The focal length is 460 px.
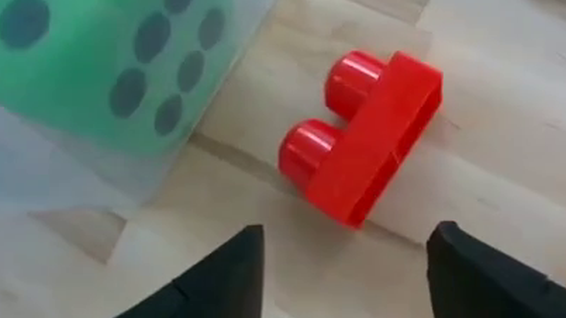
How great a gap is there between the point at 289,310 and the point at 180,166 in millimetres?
78

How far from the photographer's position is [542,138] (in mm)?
174

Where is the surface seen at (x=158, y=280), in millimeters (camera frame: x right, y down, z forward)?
(-54, 53, 199)

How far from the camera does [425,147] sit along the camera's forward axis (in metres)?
0.184

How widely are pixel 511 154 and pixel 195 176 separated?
0.132 meters

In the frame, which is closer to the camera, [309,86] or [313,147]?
[313,147]

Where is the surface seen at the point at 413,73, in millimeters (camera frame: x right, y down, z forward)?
(45, -30, 157)

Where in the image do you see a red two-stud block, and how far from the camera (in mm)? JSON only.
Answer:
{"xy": [361, 137], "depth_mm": 158}

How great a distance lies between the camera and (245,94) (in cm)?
20.4

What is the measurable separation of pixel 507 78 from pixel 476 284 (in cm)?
13.2

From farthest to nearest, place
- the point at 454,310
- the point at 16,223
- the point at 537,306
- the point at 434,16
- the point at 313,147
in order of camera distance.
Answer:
the point at 16,223
the point at 434,16
the point at 313,147
the point at 454,310
the point at 537,306

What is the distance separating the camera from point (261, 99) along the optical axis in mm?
202

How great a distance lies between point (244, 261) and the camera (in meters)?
0.084

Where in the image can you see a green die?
(59, 17)

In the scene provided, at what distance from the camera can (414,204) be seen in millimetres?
181

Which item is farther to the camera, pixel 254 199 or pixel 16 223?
pixel 16 223

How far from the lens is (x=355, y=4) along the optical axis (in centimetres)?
20.0

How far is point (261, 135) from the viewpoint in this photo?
0.200 m

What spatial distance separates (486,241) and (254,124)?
10.7cm
